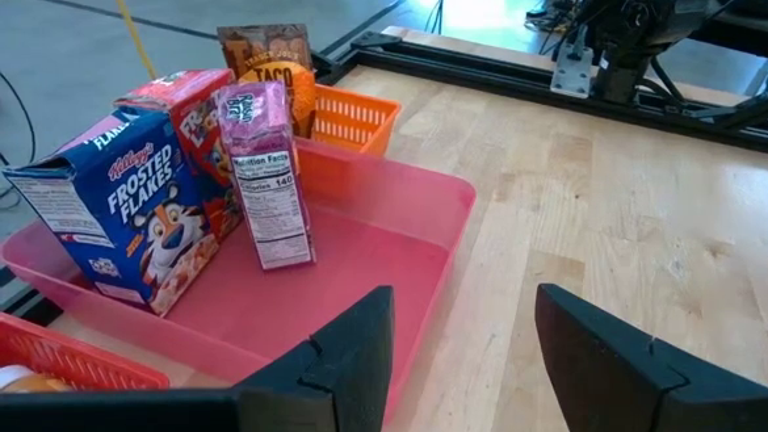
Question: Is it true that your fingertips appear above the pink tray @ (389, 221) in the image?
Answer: No.

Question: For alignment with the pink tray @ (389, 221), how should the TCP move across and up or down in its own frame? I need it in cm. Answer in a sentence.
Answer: To line the gripper up with the pink tray @ (389, 221) in its own frame, it should move 4.1 centimeters to the left and 6.9 centimeters down.

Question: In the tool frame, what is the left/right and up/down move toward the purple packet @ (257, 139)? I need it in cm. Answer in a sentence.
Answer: Move the gripper 10.8 centimeters to the left and 1.8 centimeters up.

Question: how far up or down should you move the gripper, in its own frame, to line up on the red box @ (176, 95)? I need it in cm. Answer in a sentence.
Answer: Go 4.1 centimeters up.

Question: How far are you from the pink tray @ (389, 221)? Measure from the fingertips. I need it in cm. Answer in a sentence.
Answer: The pink tray @ (389, 221) is 26.9 centimeters away.

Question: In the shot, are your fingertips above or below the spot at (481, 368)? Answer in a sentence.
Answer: In the shot, the fingertips are above the spot at (481, 368).

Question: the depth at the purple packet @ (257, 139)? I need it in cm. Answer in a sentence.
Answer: The camera is 24.8 centimeters from the purple packet @ (257, 139).

